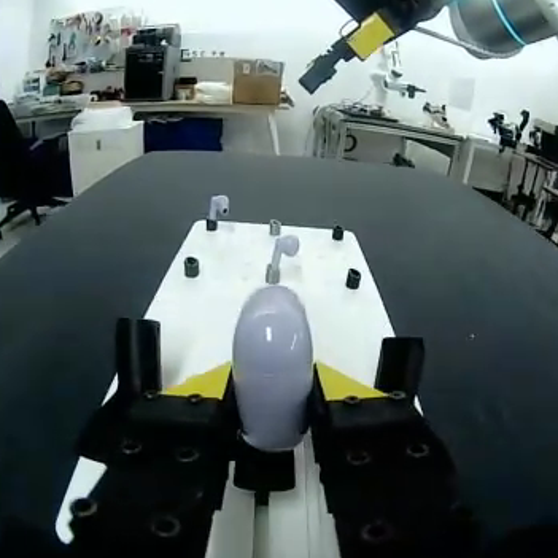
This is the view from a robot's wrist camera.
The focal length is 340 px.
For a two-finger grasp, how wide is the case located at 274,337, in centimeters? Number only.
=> 2.4
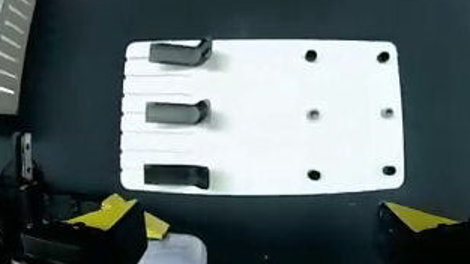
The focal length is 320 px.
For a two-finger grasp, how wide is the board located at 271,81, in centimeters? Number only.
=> 16.1
